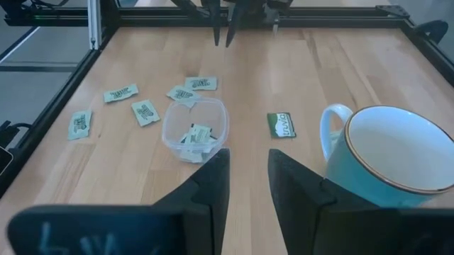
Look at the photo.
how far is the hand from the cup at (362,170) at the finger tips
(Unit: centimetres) ~13.9 centimetres.
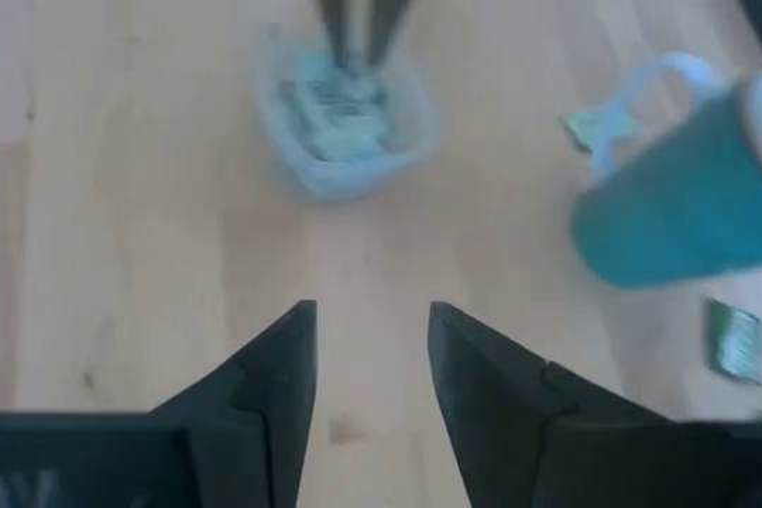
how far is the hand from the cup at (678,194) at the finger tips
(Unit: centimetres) ~21.5 centimetres.
